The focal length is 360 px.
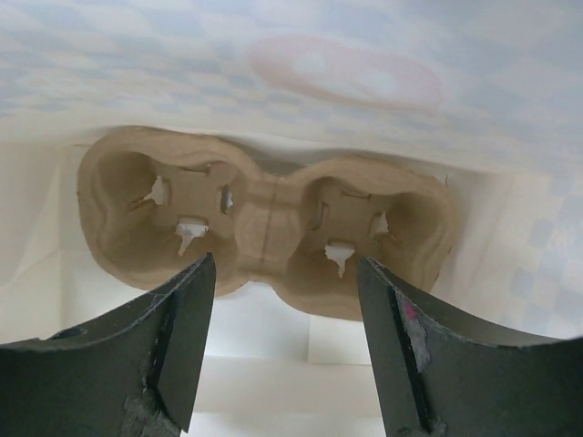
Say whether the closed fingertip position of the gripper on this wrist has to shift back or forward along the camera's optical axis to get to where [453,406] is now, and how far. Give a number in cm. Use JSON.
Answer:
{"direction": "back", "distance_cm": 8.4}

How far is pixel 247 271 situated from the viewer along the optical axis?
0.718 feet

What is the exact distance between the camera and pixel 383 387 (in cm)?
11.1

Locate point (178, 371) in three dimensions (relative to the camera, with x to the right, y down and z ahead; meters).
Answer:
(-0.032, 0.043, 0.100)

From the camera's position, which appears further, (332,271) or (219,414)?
(332,271)

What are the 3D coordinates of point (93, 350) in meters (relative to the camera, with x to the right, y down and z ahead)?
(-0.034, 0.023, 0.061)

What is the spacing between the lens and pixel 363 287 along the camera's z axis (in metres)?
0.139

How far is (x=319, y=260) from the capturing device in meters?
0.241

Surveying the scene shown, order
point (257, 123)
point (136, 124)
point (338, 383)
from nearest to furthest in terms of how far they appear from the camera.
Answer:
point (257, 123) < point (136, 124) < point (338, 383)

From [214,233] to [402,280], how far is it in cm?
14.2

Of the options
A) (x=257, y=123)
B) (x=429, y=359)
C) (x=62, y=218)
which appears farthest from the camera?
(x=62, y=218)

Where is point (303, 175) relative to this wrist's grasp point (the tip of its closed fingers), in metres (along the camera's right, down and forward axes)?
(0.009, -0.044, 0.041)

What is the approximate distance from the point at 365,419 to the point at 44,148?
259 mm

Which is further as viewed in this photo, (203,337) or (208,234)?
(208,234)

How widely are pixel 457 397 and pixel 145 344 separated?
2.52 inches

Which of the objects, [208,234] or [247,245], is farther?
[208,234]

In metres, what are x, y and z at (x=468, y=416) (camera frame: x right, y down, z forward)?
(0.032, 0.035, 0.063)

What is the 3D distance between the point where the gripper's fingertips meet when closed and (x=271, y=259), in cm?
6.8

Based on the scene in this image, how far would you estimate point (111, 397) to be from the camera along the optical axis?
0.064 metres

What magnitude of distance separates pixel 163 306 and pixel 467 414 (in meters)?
0.074

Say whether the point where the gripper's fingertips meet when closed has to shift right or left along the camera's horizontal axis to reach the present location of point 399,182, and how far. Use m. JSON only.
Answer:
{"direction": "right", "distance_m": 0.060}

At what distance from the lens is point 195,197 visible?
0.241 meters

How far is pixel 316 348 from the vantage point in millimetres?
272

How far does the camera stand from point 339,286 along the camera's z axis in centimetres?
22.9

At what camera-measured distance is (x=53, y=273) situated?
26.0cm

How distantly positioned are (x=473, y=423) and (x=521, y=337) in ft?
0.065

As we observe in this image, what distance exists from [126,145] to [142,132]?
1.3 centimetres
